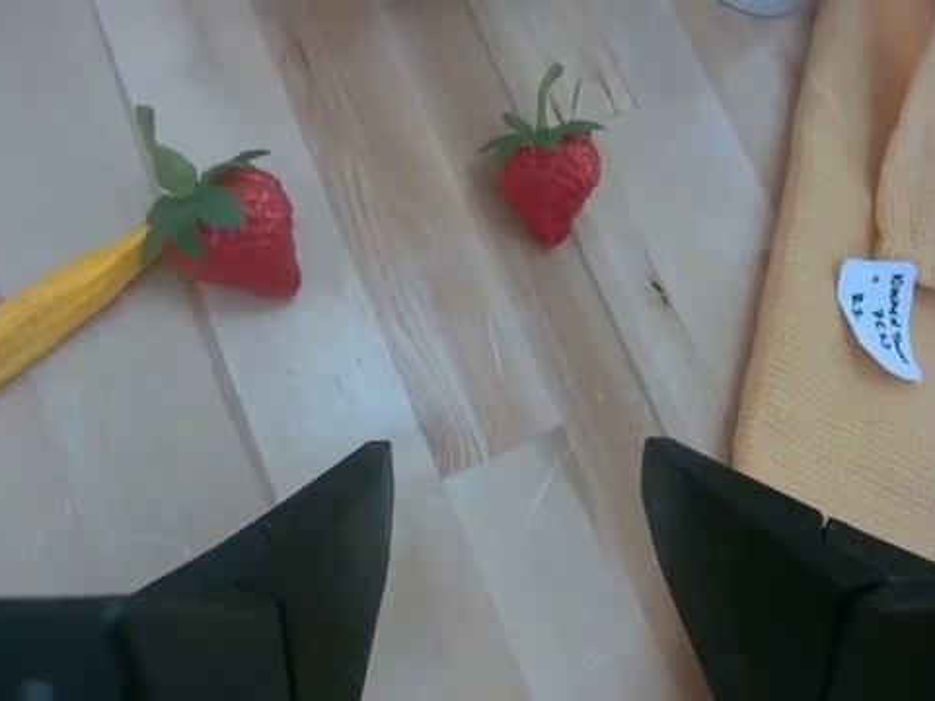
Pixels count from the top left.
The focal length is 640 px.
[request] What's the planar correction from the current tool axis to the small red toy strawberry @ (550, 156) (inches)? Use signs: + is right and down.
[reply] 0.6, -1.7
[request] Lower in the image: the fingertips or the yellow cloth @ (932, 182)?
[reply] the fingertips
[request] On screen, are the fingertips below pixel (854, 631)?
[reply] no
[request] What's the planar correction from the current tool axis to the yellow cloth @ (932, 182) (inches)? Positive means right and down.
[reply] 7.6, -1.2
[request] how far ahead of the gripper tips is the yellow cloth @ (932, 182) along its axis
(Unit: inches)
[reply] 7.3
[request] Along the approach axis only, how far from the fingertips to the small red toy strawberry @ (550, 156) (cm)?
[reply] 10.3
